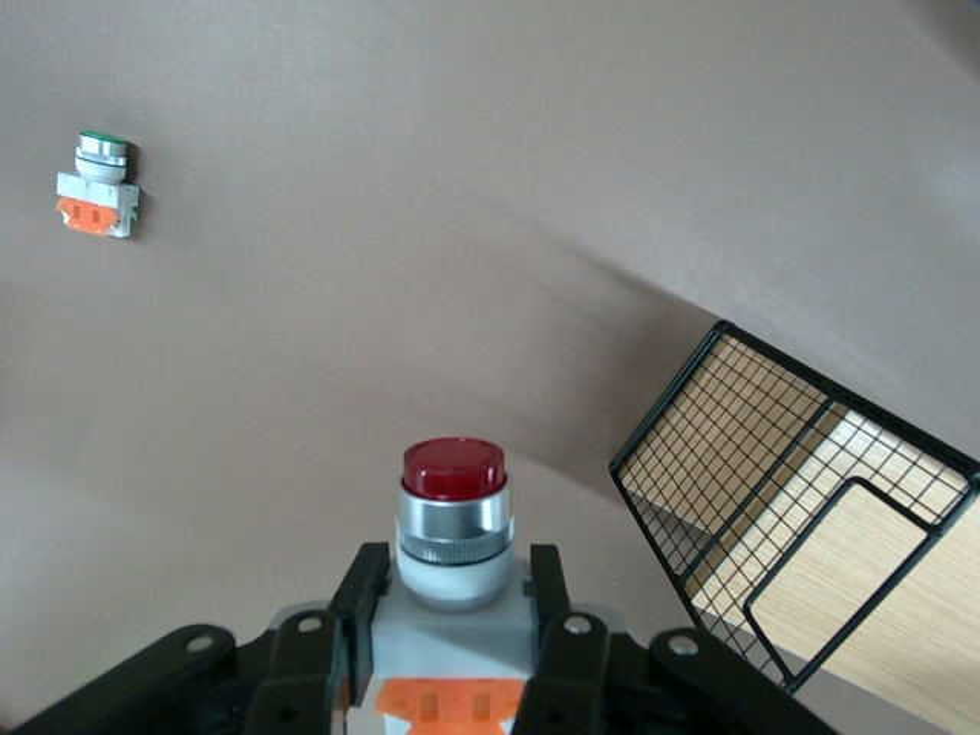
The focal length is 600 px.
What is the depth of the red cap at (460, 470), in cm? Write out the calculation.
True size ≈ 2.3 cm
Edge pixels: (405, 470), (504, 470)
Size in pixels = 504 - 405 = 99 px
Distance from the camera = focal length * true size / size in pixels = 600 * 2.3 / 99 = 13.9 cm
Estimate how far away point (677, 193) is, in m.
0.439
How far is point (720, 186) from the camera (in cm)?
44.0
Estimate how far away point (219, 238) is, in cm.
42.4
